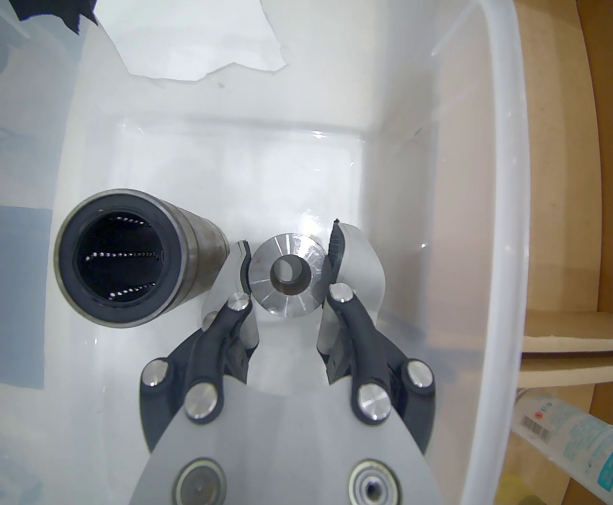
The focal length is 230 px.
What's the depth to the larger steel linear bearing near (134, 257)? I need it in centimetres. About 11.7 centimetres from the camera.
Estimate the camera's range to the point at (421, 16). I need it in centimetres. The camera is 7.7 centimetres from the point at (421, 16).
So which is further, the point at (150, 341) or the point at (165, 292)? The point at (150, 341) is further away.
Determine the distance from the small silver bushing near (286, 275) to the larger steel linear bearing near (134, 257). I need it in centimetres. roughly 8.1 centimetres
At what distance from the camera does the small silver bushing near (286, 275) appear? I need it in centimetres. It's 10.5 centimetres away.
How far is the point at (301, 253) from me, looking through this camera? I need it in centimetres. The point at (301, 253) sits about 10.6 centimetres away.
dist the point at (79, 104) to the point at (352, 261)? I need it in centimetres. ~19.7 centimetres
